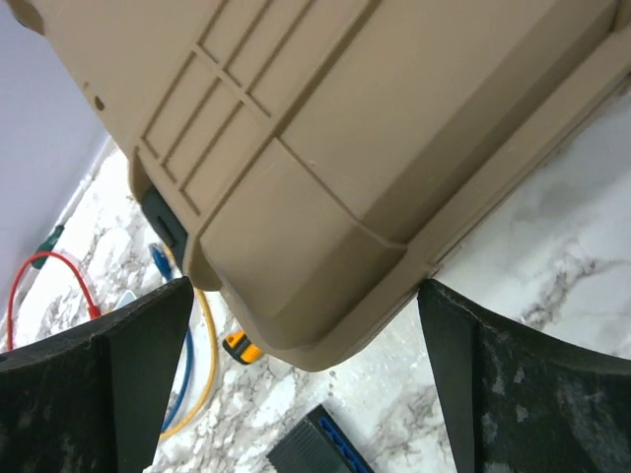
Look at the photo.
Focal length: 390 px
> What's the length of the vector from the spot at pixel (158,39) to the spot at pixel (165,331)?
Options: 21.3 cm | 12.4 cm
12.4 cm
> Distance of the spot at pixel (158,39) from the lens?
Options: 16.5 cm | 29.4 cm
16.5 cm
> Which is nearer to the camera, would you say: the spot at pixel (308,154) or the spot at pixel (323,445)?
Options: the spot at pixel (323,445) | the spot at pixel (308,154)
the spot at pixel (308,154)
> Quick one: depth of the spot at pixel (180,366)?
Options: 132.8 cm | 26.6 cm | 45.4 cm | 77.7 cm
45.4 cm
